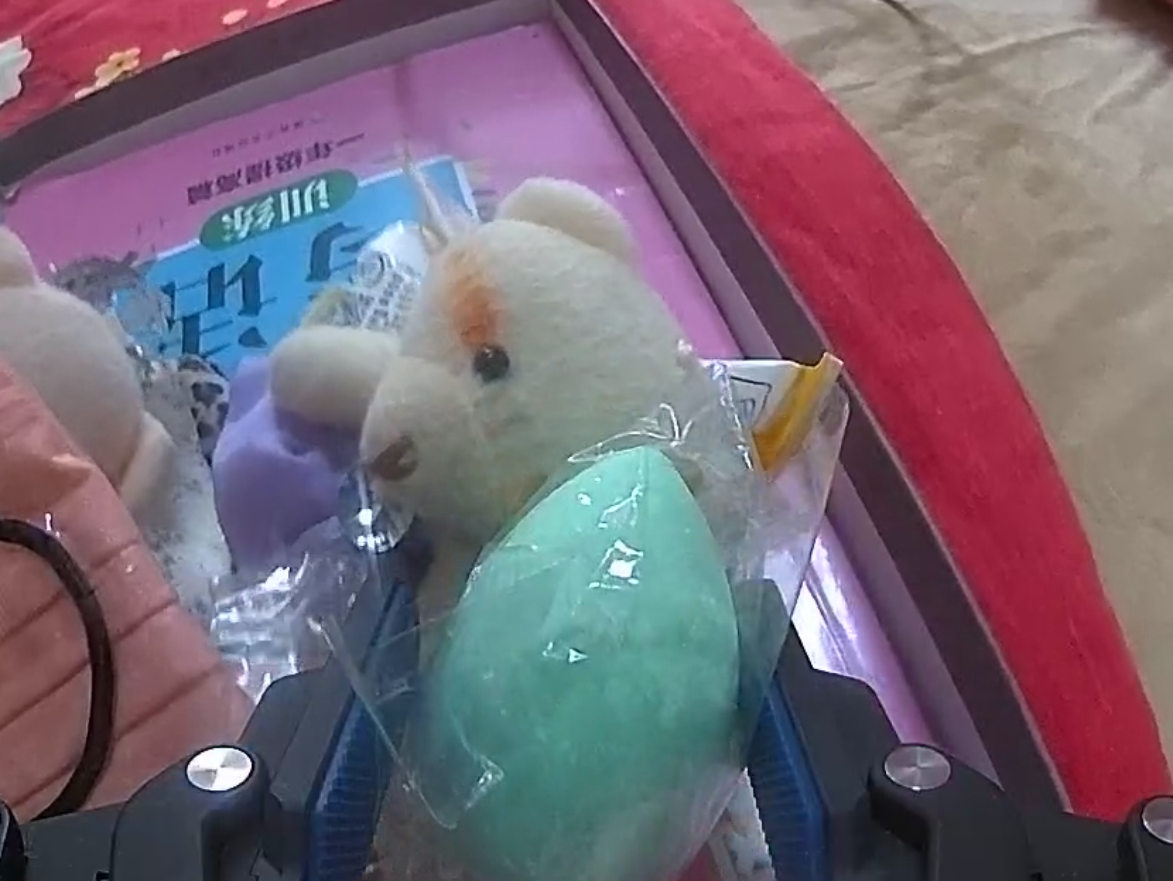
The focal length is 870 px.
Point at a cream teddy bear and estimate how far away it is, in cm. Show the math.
Location: (536, 348)
Endpoints: (367, 471), (641, 278)
Span in the image = √((641 - 367)² + (471 - 278)²) = 335 px
Physical span ≈ 4.9 cm
Distance from the camera = focal length × physical span / span in the image = 870 × 4.9 / 335 = 12.7 cm
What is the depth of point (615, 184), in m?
0.237
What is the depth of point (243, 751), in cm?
7.8
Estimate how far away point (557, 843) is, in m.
0.089
